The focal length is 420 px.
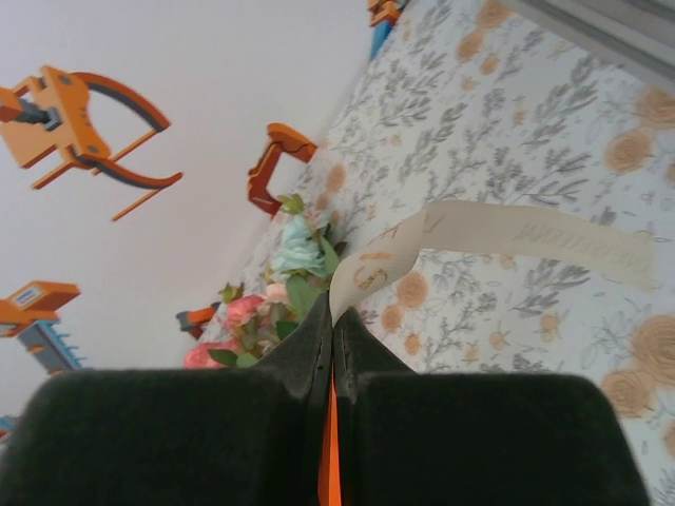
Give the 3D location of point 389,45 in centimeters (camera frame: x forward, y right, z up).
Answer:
(51.5, 6.2, 25.7)

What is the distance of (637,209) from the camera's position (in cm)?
29.4

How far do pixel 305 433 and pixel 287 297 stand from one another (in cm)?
46.9

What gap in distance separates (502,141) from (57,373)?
0.84 meters

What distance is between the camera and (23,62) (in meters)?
0.41

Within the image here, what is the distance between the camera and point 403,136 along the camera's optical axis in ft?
1.56

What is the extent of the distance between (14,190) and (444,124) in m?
0.51

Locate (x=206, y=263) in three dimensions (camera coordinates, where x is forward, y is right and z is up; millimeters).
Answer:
(701, -226, -20)

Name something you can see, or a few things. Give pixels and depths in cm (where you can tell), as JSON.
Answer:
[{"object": "flowers", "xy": [296, 253], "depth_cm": 48.4}, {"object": "ribbon", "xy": [507, 235]}]

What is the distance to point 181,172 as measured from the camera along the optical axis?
56.2 cm

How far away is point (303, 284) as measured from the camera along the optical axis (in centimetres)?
50.1

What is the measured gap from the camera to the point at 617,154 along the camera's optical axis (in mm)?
308

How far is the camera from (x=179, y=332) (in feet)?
2.65

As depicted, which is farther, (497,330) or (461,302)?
(461,302)

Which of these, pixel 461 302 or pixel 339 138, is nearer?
pixel 461 302

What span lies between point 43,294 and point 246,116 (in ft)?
1.35

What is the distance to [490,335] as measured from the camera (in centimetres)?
36.4

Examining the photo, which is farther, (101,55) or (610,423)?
(101,55)
